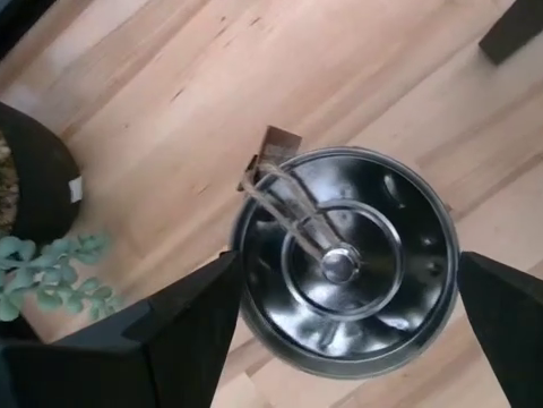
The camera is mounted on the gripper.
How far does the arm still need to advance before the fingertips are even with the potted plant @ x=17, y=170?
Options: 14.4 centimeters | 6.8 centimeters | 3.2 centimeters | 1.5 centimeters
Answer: 6.8 centimeters
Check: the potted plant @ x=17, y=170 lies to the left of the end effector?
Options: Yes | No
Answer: Yes
